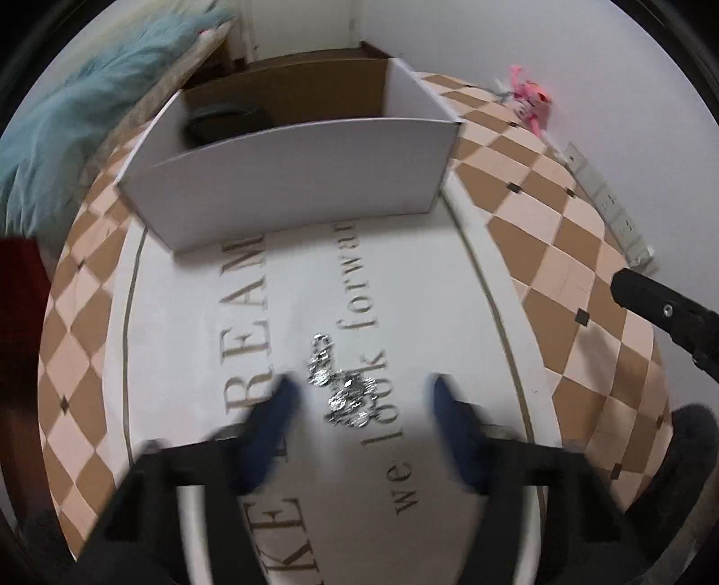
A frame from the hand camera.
> Can you estimate how far the spot at pixel (230, 394) is from the spot at pixel (185, 117), in inches?
8.2 inches
> What's the depth to the spot at pixel (185, 117), in inches?
5.8 inches
> Which of the spot at pixel (144, 284) and the spot at pixel (166, 187) is the camera farther from?
the spot at pixel (144, 284)
